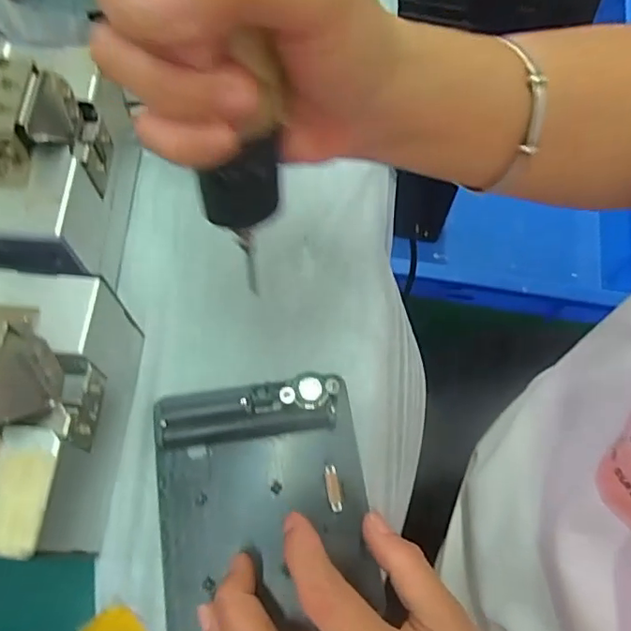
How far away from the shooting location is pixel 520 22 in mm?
687

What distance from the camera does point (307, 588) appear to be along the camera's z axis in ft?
0.690

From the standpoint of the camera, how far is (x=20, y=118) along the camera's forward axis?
0.266 metres

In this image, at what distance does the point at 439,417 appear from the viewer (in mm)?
785

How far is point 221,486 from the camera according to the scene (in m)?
0.291

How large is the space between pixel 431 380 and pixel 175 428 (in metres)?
0.570

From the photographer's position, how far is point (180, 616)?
0.847 ft

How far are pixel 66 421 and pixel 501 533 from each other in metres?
0.286

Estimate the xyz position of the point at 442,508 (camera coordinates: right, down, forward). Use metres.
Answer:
(0.177, 0.273, 0.736)

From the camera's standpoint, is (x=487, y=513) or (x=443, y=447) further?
(x=443, y=447)

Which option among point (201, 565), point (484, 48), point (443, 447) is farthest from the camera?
point (443, 447)

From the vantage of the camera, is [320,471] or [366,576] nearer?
[366,576]

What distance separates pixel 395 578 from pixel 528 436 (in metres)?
0.175

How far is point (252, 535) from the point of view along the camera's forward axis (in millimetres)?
283

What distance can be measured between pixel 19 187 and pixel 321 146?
15.6 centimetres

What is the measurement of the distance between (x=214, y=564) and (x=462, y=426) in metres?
0.574

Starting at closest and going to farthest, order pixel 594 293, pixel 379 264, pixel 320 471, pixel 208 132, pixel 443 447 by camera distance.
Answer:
pixel 208 132, pixel 320 471, pixel 379 264, pixel 594 293, pixel 443 447

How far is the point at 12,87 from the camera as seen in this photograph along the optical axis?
27.1 cm

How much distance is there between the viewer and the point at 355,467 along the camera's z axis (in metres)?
0.306

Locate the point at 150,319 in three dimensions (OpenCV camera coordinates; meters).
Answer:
(-0.099, 0.004, 0.324)

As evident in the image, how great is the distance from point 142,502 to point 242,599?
92 millimetres

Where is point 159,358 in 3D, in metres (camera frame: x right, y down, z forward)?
(-0.092, 0.027, 0.317)

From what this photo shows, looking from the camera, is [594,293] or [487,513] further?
[594,293]
